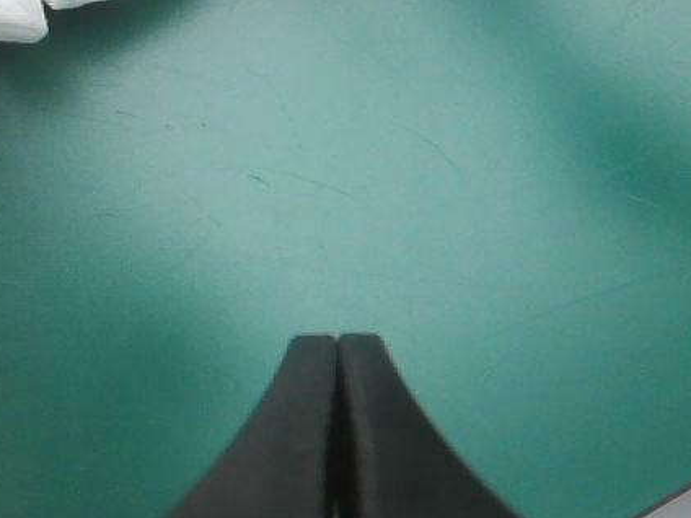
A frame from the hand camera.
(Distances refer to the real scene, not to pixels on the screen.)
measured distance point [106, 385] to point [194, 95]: 12.2 centimeters
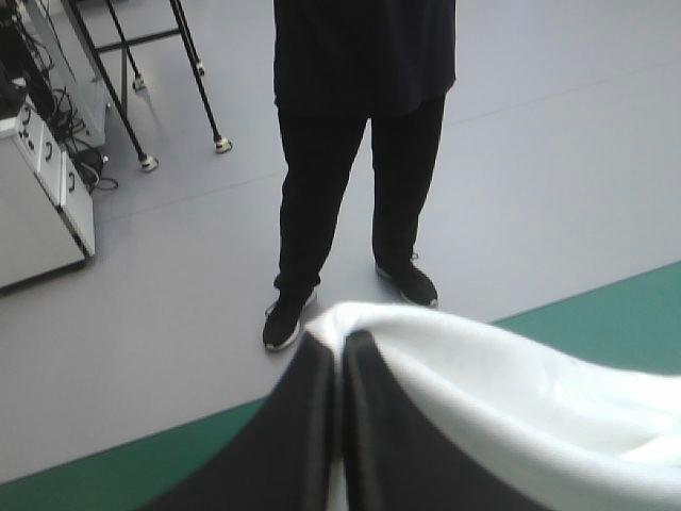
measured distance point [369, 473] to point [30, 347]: 200.3 centimeters
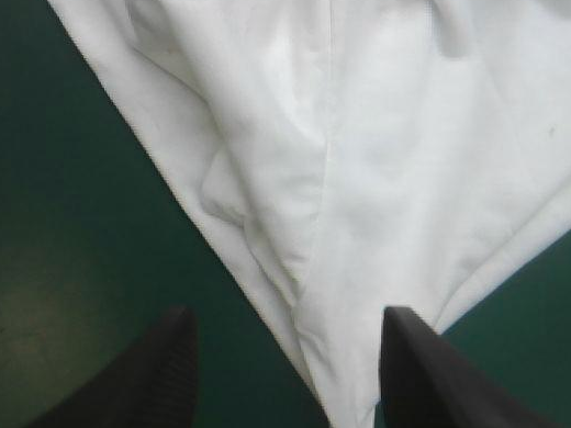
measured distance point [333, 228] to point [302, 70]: 7.4 centimeters
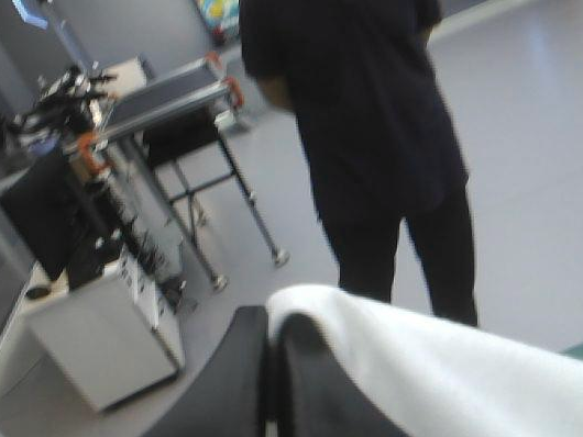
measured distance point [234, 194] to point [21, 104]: 265.1 centimeters
